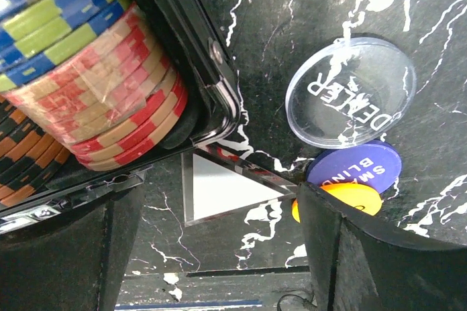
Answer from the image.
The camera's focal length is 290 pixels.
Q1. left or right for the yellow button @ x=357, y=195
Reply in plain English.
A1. Right!

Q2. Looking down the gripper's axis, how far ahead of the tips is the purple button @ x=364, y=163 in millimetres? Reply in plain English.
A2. About 5 millimetres along the axis.

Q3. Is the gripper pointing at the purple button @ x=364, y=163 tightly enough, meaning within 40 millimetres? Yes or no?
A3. no

